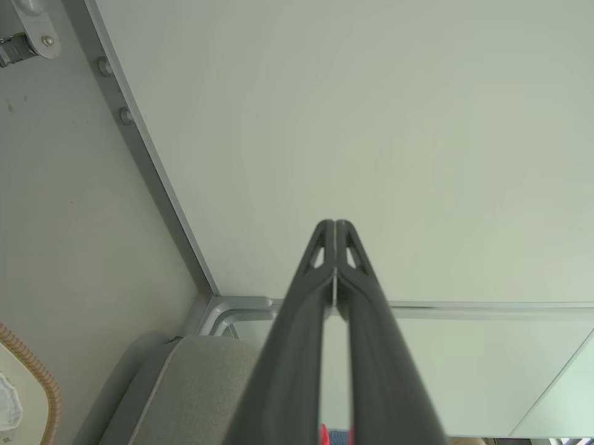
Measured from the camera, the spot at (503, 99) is 0.466 m away.
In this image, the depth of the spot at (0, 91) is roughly 0.452 m.
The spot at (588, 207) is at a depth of 0.551 m.
